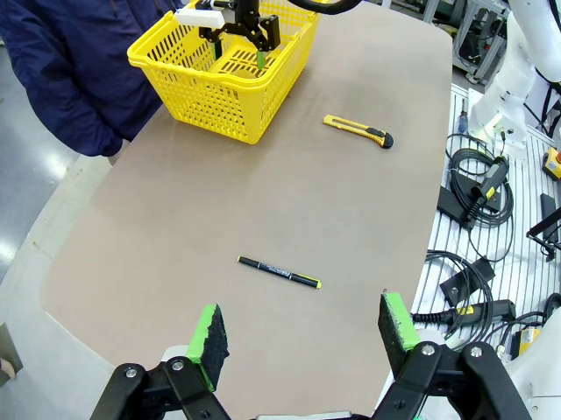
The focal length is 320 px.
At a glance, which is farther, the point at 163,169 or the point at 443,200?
the point at 443,200

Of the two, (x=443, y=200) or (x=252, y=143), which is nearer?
(x=252, y=143)

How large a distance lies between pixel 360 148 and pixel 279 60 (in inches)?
9.83

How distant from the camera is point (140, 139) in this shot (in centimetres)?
59.0

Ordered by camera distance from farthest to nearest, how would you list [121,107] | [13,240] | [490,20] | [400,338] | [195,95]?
[490,20], [13,240], [121,107], [195,95], [400,338]

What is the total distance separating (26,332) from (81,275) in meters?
1.32

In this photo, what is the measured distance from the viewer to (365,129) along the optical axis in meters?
0.60

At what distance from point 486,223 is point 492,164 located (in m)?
0.20

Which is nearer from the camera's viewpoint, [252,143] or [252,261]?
[252,261]

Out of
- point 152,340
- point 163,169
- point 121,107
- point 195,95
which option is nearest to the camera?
point 152,340

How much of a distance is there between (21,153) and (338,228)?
230.1 cm

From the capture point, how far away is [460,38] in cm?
176.1

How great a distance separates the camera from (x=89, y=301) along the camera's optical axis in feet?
1.48

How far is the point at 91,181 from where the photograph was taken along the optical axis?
1590 millimetres

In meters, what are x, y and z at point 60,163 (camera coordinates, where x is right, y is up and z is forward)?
(-1.379, 0.317, 1.647)

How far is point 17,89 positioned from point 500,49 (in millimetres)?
4066

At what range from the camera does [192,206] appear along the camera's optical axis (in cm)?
53.0

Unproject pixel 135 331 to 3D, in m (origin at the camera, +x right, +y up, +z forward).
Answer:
(-0.224, -0.183, 0.437)

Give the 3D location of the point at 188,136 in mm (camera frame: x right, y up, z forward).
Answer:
(-178, 152, 594)

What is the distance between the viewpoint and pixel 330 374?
0.42 metres

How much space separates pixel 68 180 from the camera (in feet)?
5.21

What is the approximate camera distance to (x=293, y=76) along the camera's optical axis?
59.1 cm

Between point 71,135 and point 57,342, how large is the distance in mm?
1158
